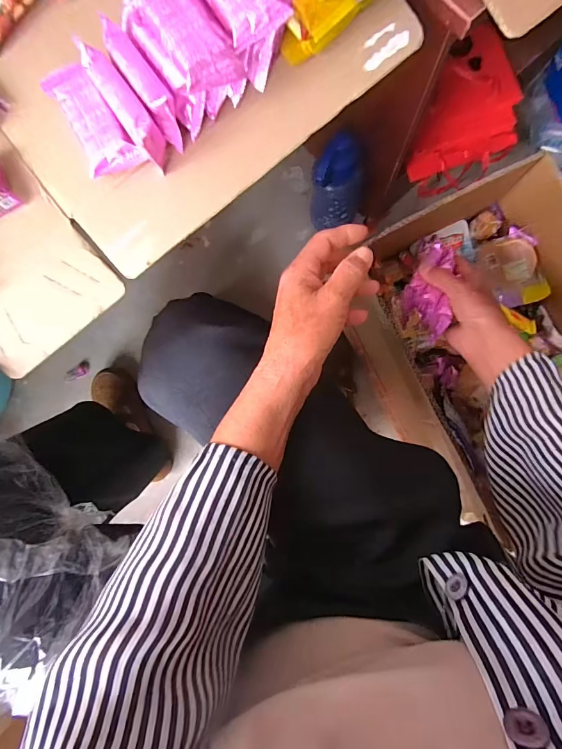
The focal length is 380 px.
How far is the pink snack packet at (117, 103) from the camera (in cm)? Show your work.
Endpoints: (75, 39), (165, 167)
Actual size ≈ 11.9 cm
Apparent size = √((165 - 75)² + (167 - 39)²) = 156 px
Distance from the camera = focal length · actual size / apparent size = 380 · 11.9 / 156 = 29.0 cm
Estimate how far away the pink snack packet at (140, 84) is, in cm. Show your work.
Endpoints: (101, 18), (182, 137)
Actual size ≈ 10.9 cm
Apparent size = √((182 - 101)² + (137 - 18)²) = 144 px
Distance from the camera = focal length · actual size / apparent size = 380 · 10.9 / 144 = 28.8 cm
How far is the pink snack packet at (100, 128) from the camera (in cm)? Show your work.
Endpoints: (64, 67), (121, 172)
Actual size ≈ 9.7 cm
Apparent size = √((121 - 64)² + (172 - 67)²) = 119 px
Distance from the camera = focal length · actual size / apparent size = 380 · 9.7 / 119 = 31.0 cm
